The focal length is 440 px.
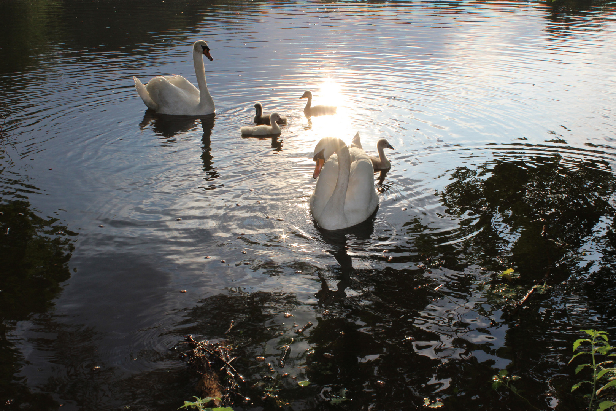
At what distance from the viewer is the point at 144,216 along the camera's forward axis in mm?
6680

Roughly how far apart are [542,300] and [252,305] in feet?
10.5

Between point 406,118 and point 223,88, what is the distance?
21.6 feet

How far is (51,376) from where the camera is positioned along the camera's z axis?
3834mm

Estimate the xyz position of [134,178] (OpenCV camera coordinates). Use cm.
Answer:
(-315, -49, 794)

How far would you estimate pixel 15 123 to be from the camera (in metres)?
10.4

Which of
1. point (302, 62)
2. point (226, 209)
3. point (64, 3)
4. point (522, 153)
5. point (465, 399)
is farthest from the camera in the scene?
point (64, 3)

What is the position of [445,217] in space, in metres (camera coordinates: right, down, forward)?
(2.11, 0.18, 6.71)

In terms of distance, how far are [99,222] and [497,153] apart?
7726 millimetres

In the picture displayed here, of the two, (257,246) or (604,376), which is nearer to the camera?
(604,376)

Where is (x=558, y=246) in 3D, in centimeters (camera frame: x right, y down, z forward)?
(337, 56, 588)

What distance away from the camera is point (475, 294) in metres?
4.93

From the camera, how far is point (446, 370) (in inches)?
153

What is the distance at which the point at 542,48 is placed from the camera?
21.7 meters

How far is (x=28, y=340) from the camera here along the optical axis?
13.9 feet

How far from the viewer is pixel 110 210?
683 cm

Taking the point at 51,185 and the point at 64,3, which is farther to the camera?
the point at 64,3

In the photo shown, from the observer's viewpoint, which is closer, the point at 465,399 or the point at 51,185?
the point at 465,399

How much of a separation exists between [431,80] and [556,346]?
1311cm

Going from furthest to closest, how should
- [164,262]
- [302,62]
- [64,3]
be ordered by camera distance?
[64,3] > [302,62] > [164,262]

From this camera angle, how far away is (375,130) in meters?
10.8

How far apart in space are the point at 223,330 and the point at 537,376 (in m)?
2.94

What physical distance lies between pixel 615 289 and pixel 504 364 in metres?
2.12
